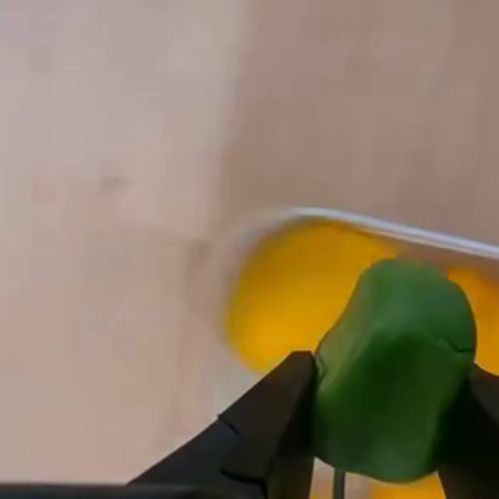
[request] What does the small elongated green toy vegetable seen at [395, 349] measure across, in millimeters?
[reply] 26 mm
[request] What's your best estimate of how long the small elongated green toy vegetable seen at [395, 349] is, in millimeters?
[reply] 37 mm
[request] At what distance from the camera does the small elongated green toy vegetable seen at [395, 349] appear, in millimeters?
[reply] 80 mm
